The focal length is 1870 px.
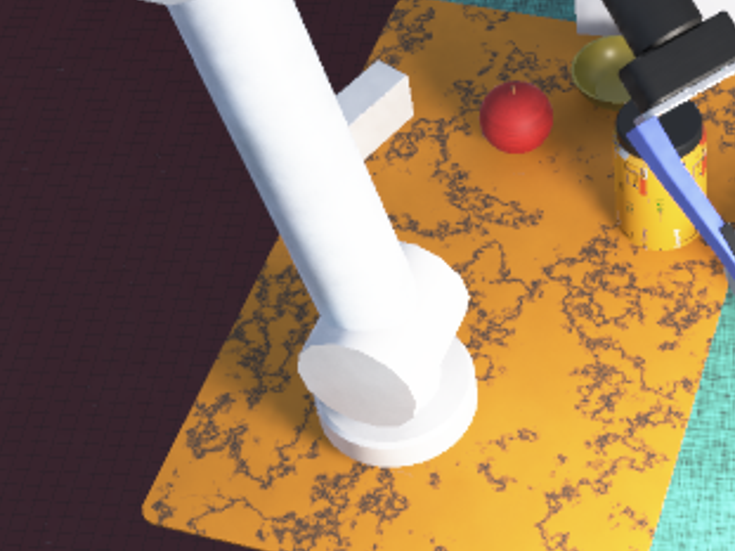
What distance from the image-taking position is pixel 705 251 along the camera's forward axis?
1.705 m

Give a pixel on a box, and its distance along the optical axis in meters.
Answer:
(376, 105), 1.806 meters

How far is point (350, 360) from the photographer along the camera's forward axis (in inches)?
59.41

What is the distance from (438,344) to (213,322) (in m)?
1.451

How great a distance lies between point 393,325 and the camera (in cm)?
150.9

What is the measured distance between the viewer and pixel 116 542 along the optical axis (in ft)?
8.936

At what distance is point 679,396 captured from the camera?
1.607 m

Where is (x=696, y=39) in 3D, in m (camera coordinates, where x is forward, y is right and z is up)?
(1.267, 0.225, 0.162)

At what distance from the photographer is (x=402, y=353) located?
150.5cm

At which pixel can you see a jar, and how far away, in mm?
[641,192], 1652 mm

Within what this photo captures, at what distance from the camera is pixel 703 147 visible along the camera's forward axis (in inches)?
64.28

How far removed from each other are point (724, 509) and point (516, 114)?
1.456 ft

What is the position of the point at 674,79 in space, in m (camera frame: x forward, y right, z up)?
(1.258, 0.209, 0.133)

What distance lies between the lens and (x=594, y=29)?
1.900 m
